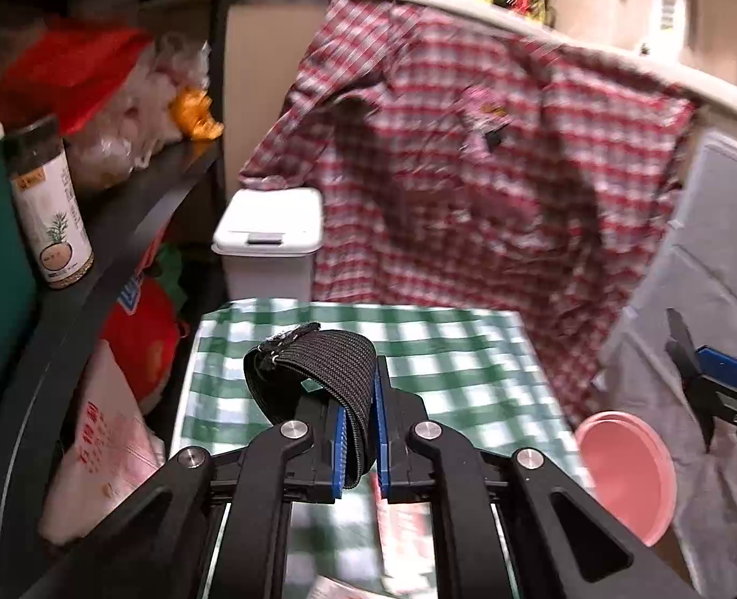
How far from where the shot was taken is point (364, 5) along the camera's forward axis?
466 mm

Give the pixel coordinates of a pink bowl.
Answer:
(626, 476)

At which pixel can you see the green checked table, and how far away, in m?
[448,363], 0.429 m

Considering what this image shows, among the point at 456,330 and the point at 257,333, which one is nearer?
the point at 257,333

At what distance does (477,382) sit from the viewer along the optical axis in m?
0.408

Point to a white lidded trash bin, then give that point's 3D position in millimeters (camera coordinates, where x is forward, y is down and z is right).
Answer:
[268,244], at (533, -91, -168)

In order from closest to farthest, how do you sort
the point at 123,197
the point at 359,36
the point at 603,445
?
the point at 123,197 → the point at 603,445 → the point at 359,36

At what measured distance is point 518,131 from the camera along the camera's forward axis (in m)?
0.522

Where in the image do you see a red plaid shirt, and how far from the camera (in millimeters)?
(470, 190), 634 millimeters

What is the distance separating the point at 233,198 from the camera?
24.80 inches

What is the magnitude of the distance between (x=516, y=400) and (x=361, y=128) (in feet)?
1.851

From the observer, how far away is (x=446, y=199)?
0.665 metres

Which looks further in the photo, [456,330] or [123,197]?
[456,330]

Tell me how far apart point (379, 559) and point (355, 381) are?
25.3 cm

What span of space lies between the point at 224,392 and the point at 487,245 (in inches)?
22.82

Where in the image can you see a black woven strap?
(313,368)

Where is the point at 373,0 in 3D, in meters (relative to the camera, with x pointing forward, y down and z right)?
(0.461, -0.594, 0.013)

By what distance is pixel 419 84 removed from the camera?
54.6 cm

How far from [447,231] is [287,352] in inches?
26.01

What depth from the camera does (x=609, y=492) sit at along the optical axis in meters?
0.428

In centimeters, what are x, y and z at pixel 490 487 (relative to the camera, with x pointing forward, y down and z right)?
(6.6, 4.5, 2.9)

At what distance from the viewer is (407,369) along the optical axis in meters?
0.412
